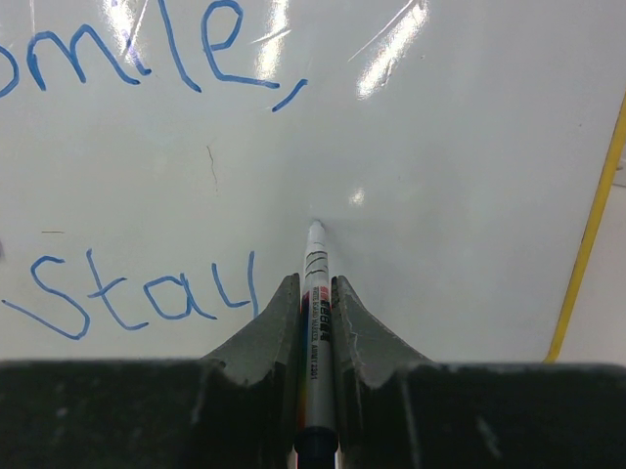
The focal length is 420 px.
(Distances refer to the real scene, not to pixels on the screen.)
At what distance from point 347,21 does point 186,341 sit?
189 millimetres

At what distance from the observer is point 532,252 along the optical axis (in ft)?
0.725

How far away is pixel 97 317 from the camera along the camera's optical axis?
0.786 feet

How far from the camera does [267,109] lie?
18.8 cm

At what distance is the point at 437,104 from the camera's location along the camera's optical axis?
0.612ft

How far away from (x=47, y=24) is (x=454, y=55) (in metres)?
0.169

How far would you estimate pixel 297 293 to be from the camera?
125 millimetres

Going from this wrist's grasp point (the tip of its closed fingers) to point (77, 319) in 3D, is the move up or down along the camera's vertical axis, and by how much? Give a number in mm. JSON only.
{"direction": "down", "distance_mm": 31}

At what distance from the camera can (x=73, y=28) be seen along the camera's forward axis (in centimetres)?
17.4

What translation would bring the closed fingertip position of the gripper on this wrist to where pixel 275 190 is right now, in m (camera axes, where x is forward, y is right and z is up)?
(0.056, -0.020, 0.039)

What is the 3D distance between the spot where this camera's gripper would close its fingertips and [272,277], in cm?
8.2

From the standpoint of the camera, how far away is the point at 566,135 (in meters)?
0.193

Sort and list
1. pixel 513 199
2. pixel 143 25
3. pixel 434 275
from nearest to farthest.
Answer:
pixel 143 25 → pixel 513 199 → pixel 434 275

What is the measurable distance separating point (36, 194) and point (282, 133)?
0.124 metres

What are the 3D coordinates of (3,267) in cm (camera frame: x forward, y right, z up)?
(22.5, -16.4, -1.7)

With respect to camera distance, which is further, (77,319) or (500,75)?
(77,319)

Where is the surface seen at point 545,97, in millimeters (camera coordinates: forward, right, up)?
(185, 103, 61)

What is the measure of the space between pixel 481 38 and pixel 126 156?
0.166 metres

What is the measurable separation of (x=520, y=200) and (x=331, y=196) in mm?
95

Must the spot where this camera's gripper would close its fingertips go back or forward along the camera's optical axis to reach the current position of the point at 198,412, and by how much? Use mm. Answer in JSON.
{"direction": "back", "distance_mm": 115}

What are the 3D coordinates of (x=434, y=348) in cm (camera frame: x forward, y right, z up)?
(25.1, 7.3, -6.8)

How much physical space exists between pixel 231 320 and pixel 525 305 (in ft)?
0.549

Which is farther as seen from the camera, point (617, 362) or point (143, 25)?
point (617, 362)

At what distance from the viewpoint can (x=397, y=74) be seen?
0.181m

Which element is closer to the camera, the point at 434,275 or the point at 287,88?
the point at 287,88

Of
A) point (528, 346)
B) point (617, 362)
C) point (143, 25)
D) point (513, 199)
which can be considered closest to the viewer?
point (143, 25)

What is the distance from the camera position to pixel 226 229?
215 mm
